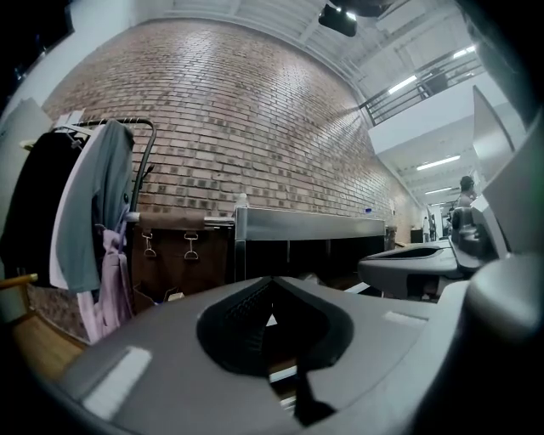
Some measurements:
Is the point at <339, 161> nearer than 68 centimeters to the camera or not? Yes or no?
No
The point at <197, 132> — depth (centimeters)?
69.2 centimeters
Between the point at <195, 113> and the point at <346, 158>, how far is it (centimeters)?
168.8 centimeters
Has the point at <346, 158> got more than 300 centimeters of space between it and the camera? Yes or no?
No
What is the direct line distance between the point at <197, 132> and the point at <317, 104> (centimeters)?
164.2 centimeters
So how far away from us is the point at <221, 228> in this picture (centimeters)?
31.1 centimeters
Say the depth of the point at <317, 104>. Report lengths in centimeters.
138.8 centimeters
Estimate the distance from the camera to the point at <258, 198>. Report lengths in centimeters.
83.2 centimeters
